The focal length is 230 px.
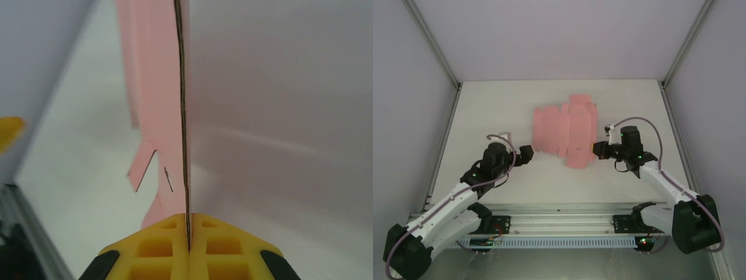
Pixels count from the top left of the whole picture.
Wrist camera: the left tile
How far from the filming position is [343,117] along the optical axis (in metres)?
0.184

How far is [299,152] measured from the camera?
196 millimetres

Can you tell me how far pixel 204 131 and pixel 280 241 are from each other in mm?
137

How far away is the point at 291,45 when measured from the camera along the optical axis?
23.4 centimetres

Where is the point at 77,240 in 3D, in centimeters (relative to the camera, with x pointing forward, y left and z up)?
(35.4, 17.4, -15.8)

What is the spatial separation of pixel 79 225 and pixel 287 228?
1.042ft

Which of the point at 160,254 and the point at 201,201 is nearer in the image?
the point at 160,254

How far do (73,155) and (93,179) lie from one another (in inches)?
4.13

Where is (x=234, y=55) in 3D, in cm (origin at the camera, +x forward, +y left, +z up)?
(27.6, -5.6, 10.3)

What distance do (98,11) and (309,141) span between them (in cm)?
65.8

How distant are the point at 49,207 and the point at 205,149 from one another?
36.8 centimetres

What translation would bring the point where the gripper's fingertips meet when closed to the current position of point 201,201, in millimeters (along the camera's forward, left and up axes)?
(147, -14, -30)

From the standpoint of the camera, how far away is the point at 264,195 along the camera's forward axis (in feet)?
0.666

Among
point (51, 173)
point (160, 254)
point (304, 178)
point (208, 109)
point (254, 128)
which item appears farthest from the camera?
point (51, 173)

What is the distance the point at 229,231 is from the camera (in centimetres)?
7.5

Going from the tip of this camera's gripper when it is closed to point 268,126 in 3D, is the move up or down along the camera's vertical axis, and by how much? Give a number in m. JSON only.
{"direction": "up", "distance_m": 0.049}

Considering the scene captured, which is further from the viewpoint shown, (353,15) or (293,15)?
(293,15)

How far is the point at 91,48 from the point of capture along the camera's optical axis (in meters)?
0.566

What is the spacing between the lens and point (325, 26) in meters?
0.217

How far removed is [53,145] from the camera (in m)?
0.525

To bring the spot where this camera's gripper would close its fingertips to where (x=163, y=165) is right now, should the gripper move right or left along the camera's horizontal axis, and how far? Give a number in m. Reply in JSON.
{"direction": "left", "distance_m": 0.032}

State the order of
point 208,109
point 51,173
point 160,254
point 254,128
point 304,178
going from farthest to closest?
1. point 51,173
2. point 208,109
3. point 254,128
4. point 304,178
5. point 160,254

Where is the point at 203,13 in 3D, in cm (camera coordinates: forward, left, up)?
(33.7, -2.4, 18.8)

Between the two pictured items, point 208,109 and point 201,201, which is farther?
point 208,109

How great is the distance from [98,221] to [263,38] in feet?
1.088

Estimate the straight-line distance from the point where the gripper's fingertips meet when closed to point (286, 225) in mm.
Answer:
126

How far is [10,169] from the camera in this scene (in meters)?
0.628
